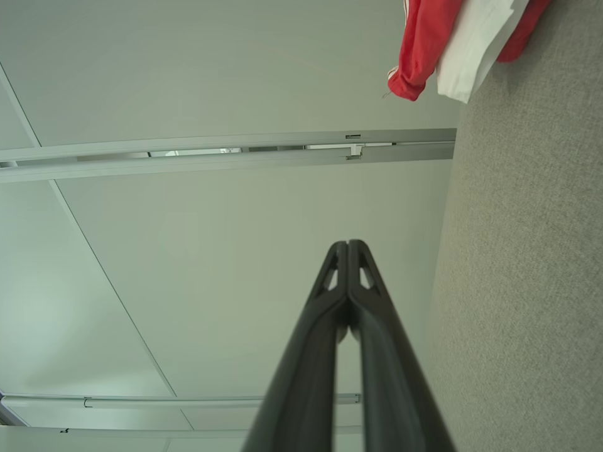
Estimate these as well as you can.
[INFO] the surface at (x=548, y=128) depth (from camera): 15 cm
[INFO] depth of the shirt seen at (x=426, y=51): 18 cm
[INFO] depth separation the surface at (x=63, y=24) to the surface at (x=16, y=292): 18 cm
[INFO] the surface at (x=570, y=369) distance to camera: 15 cm
[INFO] the shirt seen at (x=426, y=51) to the surface at (x=63, y=24) straight line: 52 cm
[INFO] the surface at (x=251, y=243) range from camera: 52 cm
